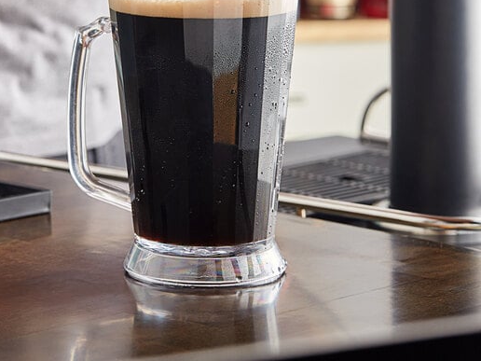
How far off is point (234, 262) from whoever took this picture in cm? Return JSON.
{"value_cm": 110.4}

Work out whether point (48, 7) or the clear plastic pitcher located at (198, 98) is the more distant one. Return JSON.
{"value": "point (48, 7)"}

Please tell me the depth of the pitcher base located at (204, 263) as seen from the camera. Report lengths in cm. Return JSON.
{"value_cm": 110.2}

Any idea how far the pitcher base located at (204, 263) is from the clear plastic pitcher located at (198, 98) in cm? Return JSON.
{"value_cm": 10.4}

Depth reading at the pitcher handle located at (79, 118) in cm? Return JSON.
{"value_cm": 116.0}

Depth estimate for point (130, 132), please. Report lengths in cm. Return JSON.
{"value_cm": 112.7}

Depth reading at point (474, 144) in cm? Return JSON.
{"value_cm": 125.2}

